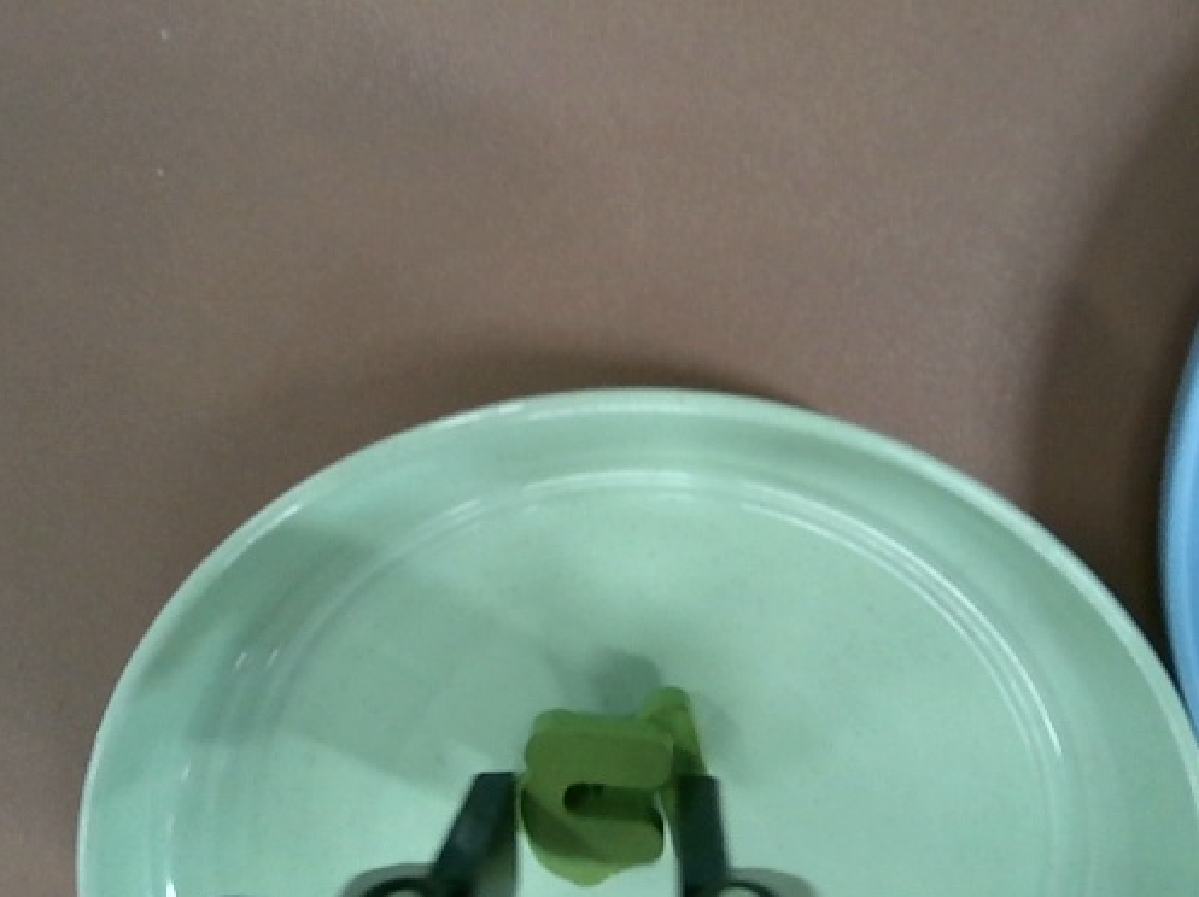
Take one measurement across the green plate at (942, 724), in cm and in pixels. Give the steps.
True span ≈ 17.0 cm
Opposite edges: (137, 649), (1198, 756)
Span in the image = √((1198 − 137)² + (756 − 649)²) = 1066 px
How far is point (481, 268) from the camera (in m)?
0.157
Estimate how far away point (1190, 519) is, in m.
0.139
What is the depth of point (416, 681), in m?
0.174
